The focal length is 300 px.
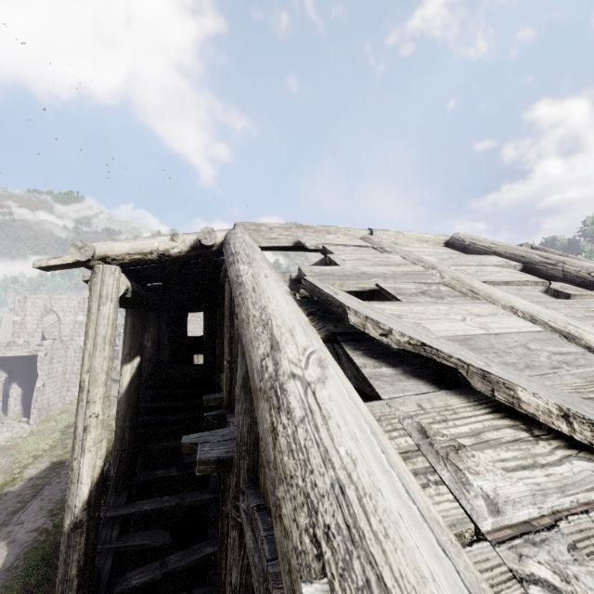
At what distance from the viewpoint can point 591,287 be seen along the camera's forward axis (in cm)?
398

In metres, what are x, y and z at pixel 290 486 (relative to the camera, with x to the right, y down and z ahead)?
(-0.02, 0.67, 1.05)

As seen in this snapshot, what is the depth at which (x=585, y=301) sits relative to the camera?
359 cm

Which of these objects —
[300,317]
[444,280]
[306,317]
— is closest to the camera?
[300,317]

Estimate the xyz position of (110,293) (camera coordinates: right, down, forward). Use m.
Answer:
(-2.93, -0.05, 4.68)

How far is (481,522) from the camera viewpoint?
97 cm

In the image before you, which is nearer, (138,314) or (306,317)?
(306,317)

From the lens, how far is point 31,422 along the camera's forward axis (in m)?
24.1

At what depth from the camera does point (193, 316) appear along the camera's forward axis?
34.1 metres

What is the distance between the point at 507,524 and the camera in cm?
98

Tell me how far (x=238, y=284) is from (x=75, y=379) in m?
35.2

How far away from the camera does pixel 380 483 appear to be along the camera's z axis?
3.07 feet

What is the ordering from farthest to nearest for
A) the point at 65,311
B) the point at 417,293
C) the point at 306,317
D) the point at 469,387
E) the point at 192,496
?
the point at 65,311
the point at 192,496
the point at 417,293
the point at 306,317
the point at 469,387

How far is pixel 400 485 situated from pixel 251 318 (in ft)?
5.10

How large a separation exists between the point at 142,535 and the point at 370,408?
22.4ft

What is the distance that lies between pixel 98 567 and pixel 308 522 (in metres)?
6.88

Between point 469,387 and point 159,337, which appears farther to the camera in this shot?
point 159,337

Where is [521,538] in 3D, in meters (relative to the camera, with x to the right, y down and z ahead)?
(0.71, 0.77, 0.94)

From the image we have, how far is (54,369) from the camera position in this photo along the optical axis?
88.9 ft

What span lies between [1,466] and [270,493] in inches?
1052

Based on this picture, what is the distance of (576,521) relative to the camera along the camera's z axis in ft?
3.33

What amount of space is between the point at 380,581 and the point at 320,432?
470 millimetres

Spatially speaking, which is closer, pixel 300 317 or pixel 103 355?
pixel 300 317
